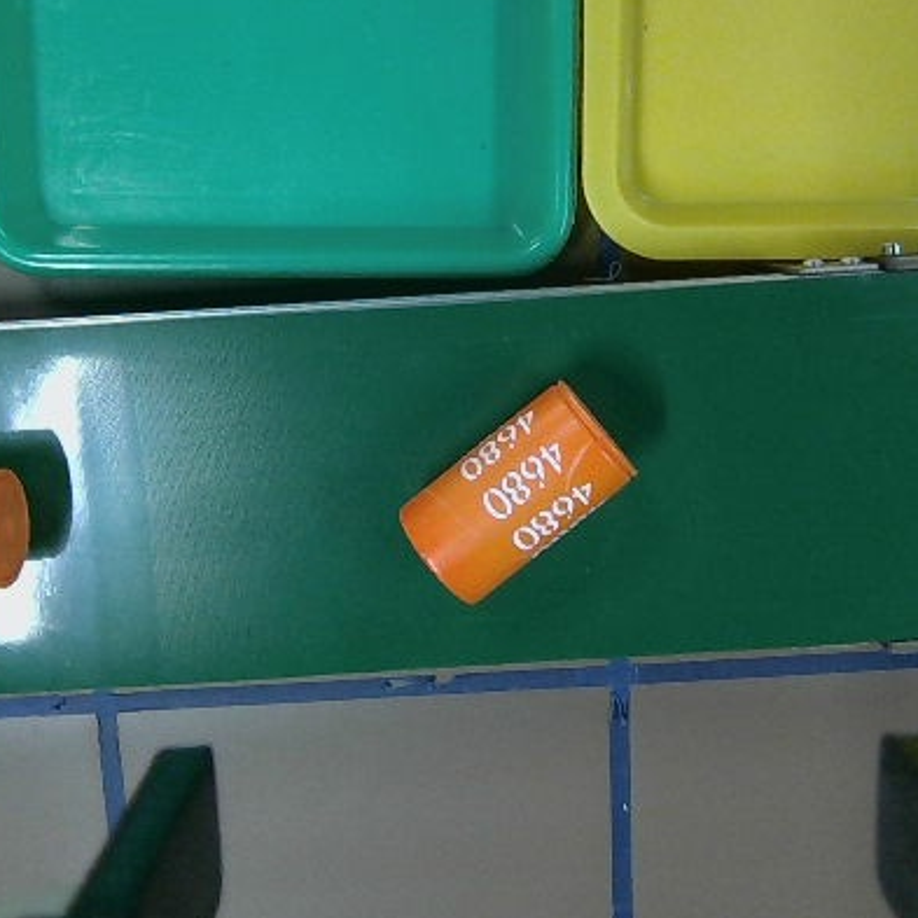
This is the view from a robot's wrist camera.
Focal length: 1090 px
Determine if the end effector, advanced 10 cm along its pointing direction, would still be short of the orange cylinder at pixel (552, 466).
yes

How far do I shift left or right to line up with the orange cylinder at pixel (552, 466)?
The side offset from the fingertips to the orange cylinder at pixel (552, 466) works out to 2.1 cm to the right.

